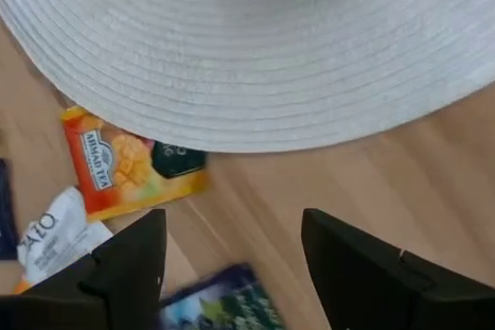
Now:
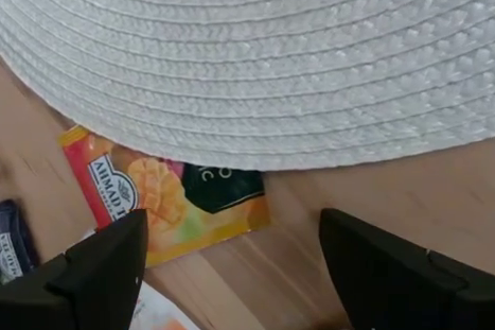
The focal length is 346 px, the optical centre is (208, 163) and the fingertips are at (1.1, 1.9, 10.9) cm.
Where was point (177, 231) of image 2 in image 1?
[139, 190]
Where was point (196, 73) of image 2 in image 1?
[173, 83]
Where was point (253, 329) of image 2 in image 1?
[184, 266]
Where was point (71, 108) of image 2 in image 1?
[75, 93]
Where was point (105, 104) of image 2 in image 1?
[104, 94]
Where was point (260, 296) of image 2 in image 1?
[191, 242]
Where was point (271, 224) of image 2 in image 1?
[207, 189]
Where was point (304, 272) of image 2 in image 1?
[224, 224]
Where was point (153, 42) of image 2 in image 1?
[146, 59]
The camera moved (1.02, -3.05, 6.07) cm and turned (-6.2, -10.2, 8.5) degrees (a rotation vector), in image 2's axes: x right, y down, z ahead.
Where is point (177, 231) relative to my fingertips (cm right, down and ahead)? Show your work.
Same point in image 1: (139, 190)
Lens distortion: small
With the camera's turn undone = (139, 190) rotated by (6.2, 10.2, -8.5) degrees = (203, 158)
Shift in y = 158 - 231 = -73 px
Pixels from centre = 158 - 163 = -5 px
Depth = (focal length * move down - pixels from centre * move ahead) / shift = (346 * (-3.05) - (-5) * 6.07) / (-73) = (-1055.3 - (-30.35)) / (-73) = -1024.95 / (-73) = 14.0 cm
Right of the camera = (x - centre x) * depth / focal length = (177 - 208) * 14.0 / 346 = -1.3 cm
Down from the camera = (y - centre y) * depth / focal length = (231 - 163) * 14.0 / 346 = 2.8 cm
Offset = (right, down, depth) - fingertips = (-1.3, 2.8, 14.0) - (1.1, 1.9, 10.9) = (-2.4, 0.9, 3.1) cm
Between the fingers? no
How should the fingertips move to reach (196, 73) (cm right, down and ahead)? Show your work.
Same point in image 1: (173, 83)
Lens distortion: small
With the camera's turn undone = (173, 83) rotated by (6.2, 10.2, -8.5) degrees = (220, 45)
Shift in y = 45 - 73 = -28 px
Pixels from centre = 45 - 163 = -118 px
Depth = (focal length * move down - pixels from centre * move ahead) / shift = (346 * (-3.05) - (-118) * 6.07) / (-28) = (-1055.3 - (-716.26)) / (-28) = -339.04 / (-28) = 12.1 cm
Right of the camera = (x - centre x) * depth / focal length = (196 - 208) * 12.1 / 346 = -0.4 cm
Down from the camera = (y - centre y) * depth / focal length = (73 - 163) * 12.1 / 346 = -3.1 cm
Offset = (right, down, depth) - fingertips = (-0.4, -3.1, 12.1) - (1.1, 1.9, 10.9) = (-1.5, -5.0, 1.2) cm
Between the fingers? no
